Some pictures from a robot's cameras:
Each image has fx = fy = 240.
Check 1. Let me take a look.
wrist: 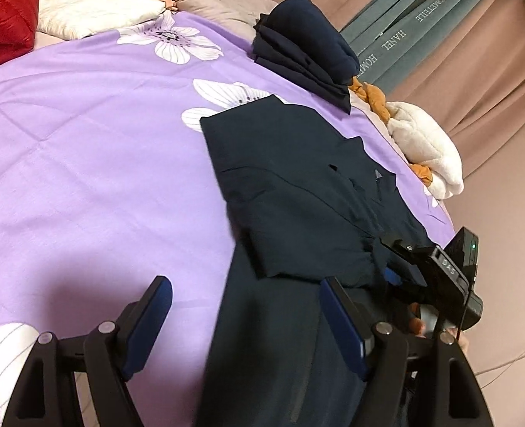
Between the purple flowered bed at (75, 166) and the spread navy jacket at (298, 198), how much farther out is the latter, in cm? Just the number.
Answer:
8.9
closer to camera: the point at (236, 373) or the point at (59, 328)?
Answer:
point at (59, 328)
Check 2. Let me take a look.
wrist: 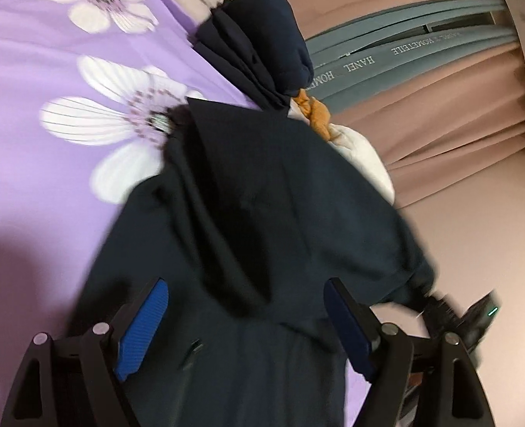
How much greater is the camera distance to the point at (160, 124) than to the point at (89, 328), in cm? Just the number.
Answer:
13.3
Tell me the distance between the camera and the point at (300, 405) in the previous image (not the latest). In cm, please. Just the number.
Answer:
13.2
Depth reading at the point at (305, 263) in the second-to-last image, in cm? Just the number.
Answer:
19.9
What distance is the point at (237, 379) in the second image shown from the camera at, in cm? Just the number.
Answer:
17.5
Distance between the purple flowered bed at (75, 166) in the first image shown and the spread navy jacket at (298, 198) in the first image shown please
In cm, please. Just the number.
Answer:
20.0
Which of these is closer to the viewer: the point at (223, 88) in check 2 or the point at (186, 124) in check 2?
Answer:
point at (186, 124) in check 2
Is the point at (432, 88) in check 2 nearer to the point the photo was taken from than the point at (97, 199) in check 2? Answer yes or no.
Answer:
No
